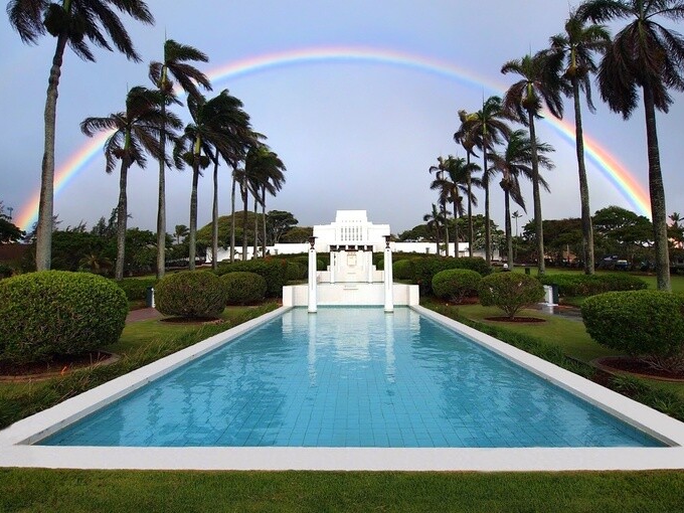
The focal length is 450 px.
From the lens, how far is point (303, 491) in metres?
3.37

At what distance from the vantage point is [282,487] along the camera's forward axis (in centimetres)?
344

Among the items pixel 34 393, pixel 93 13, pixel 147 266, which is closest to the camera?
pixel 34 393

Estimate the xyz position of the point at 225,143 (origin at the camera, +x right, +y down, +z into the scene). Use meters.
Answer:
(-7.05, -6.88, 27.57)

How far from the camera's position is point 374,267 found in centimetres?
3786

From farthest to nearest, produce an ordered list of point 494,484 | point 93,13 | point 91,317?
point 93,13
point 91,317
point 494,484

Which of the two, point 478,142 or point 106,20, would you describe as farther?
point 478,142

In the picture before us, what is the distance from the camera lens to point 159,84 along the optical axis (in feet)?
84.9

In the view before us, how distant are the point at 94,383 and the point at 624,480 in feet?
22.3

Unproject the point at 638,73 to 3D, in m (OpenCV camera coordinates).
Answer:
(9.51, -5.86, 14.32)

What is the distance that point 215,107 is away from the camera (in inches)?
1063

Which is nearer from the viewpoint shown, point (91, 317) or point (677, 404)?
point (677, 404)

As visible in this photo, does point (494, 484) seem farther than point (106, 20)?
No

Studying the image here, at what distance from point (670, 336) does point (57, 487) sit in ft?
25.6

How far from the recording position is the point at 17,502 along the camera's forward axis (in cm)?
331

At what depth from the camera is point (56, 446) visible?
4.49m

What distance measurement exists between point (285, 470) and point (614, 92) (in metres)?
17.0

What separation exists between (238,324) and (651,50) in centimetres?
1537

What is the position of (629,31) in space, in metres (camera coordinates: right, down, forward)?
(9.10, -7.12, 14.14)

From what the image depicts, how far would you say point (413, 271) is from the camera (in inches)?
979

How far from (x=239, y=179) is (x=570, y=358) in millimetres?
33732

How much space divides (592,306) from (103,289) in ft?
28.5

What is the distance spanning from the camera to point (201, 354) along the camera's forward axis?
31.2ft
